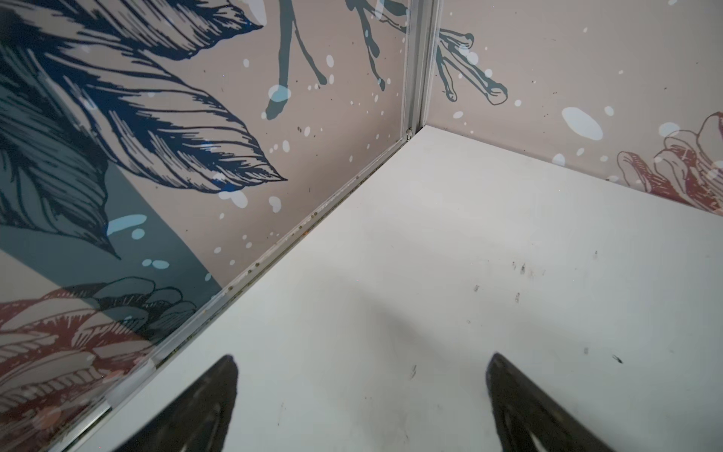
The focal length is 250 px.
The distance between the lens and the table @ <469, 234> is 32 centimeters.
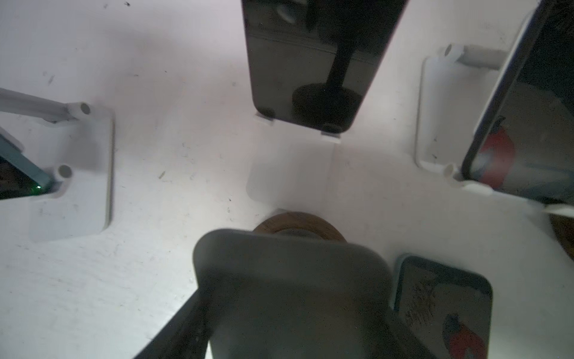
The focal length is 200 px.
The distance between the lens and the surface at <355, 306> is 7 centimeters.
